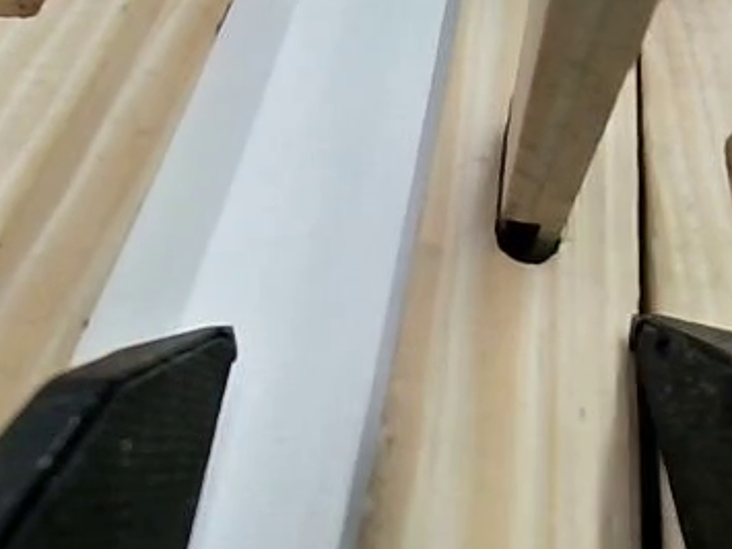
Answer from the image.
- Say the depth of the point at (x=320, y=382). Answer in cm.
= 11.8
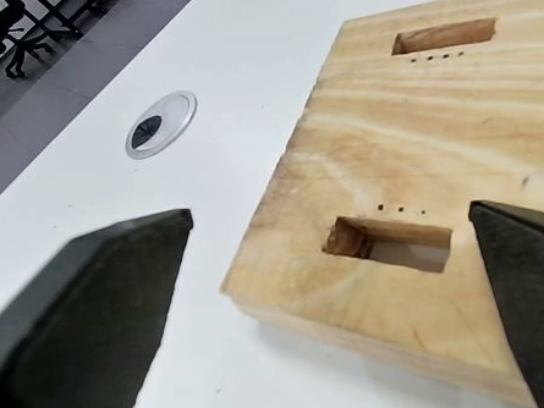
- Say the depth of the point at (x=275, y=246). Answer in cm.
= 13.5
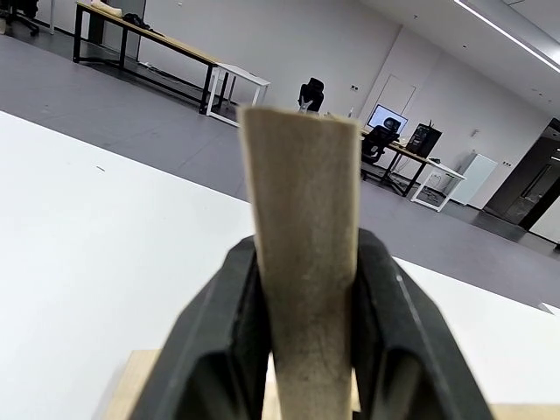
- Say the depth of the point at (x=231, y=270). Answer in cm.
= 6.6
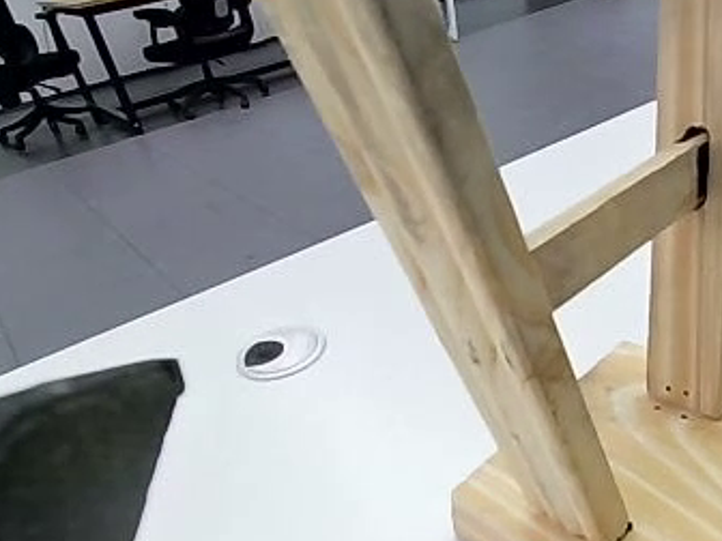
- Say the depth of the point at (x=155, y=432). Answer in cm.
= 9.2
